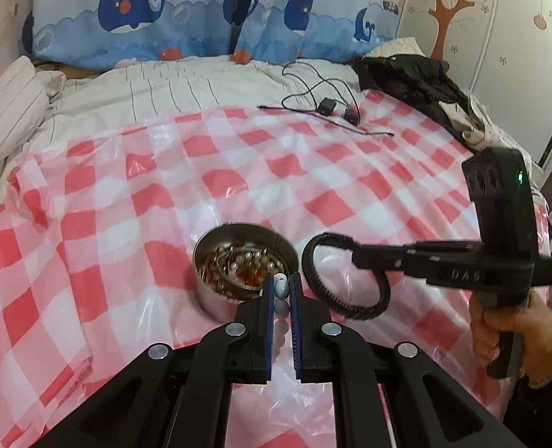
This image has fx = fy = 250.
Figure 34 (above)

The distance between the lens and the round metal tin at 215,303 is 7.8 in.
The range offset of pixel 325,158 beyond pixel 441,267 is 11.6 in.
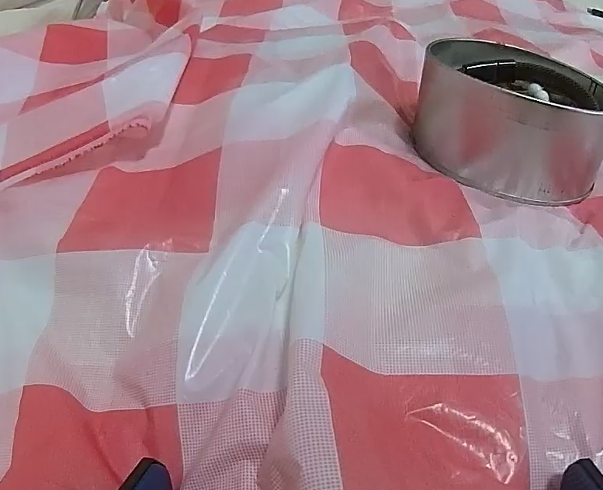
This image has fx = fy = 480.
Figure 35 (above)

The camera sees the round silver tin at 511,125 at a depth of 7.1 in.
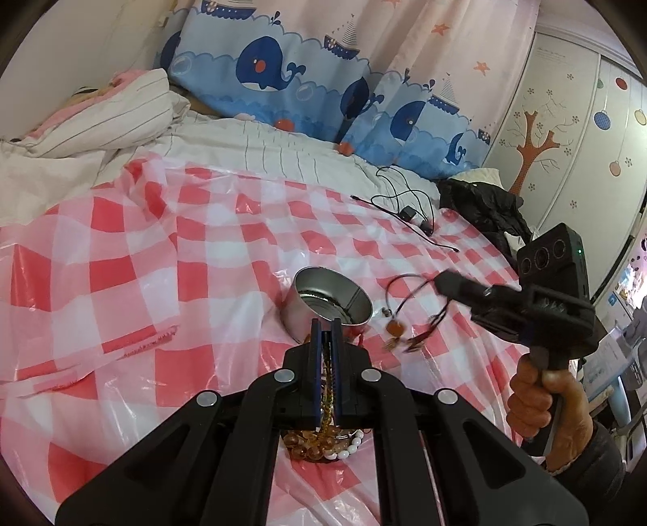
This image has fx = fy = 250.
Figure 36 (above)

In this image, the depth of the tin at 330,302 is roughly 13.4 in.
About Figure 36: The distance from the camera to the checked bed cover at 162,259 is 9.1 in.
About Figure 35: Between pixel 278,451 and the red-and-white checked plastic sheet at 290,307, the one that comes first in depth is pixel 278,451.
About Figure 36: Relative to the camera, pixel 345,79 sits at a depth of 33.5 in.
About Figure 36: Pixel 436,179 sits 45.6 in from the camera.
